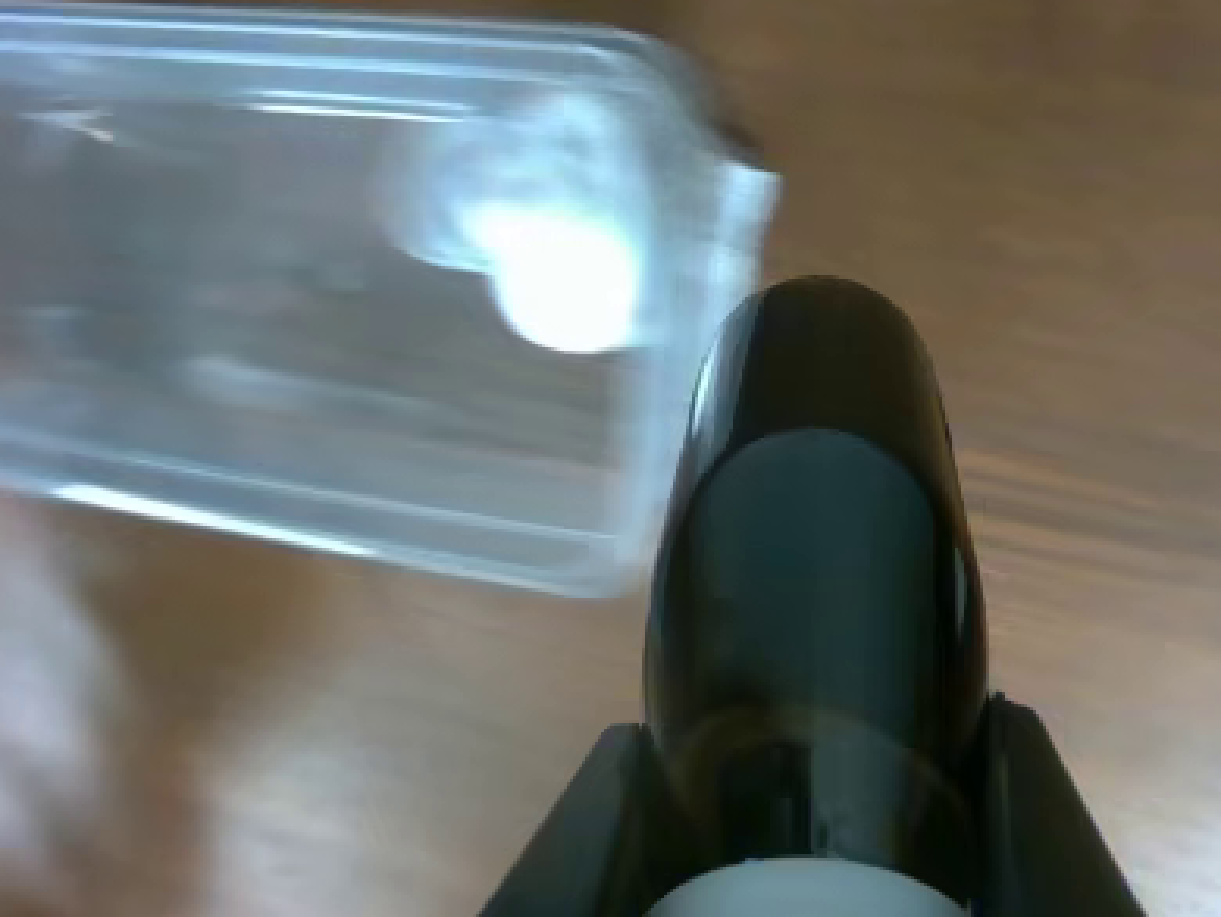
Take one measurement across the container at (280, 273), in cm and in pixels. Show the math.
Actual size ≈ 19.5 cm
Opposite edges: (247, 534), (273, 15)
Size in pixels = √((273 - 247)² + (534 - 15)²) = 520 px
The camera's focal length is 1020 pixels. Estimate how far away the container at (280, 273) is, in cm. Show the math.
Depth = focal length × actual size / size in pixels = 1020 × 19.5 / 520 = 38.2 cm
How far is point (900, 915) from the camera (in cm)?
6.4
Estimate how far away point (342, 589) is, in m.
0.387
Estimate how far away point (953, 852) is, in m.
0.069
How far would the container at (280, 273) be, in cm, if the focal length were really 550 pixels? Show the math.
Depth = focal length × actual size / size in pixels = 550 × 19.5 / 520 = 20.6 cm
